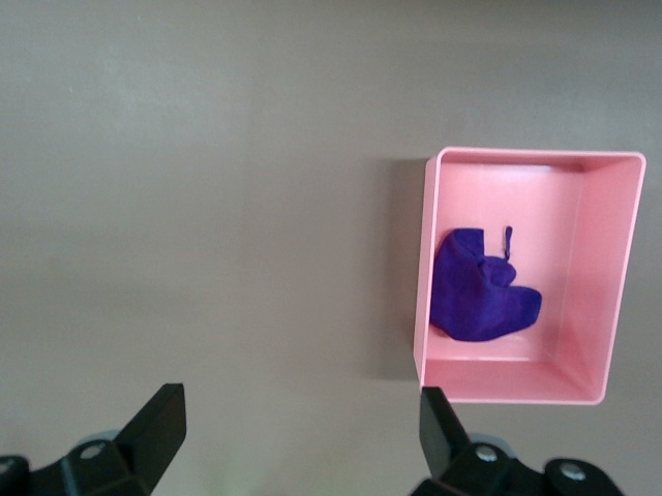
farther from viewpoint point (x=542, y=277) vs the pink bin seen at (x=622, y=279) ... Point (x=542, y=277)
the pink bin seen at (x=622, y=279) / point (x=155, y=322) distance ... 63.9 centimetres
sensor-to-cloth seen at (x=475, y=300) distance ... 54.6 centimetres
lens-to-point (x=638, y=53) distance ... 52.3 centimetres
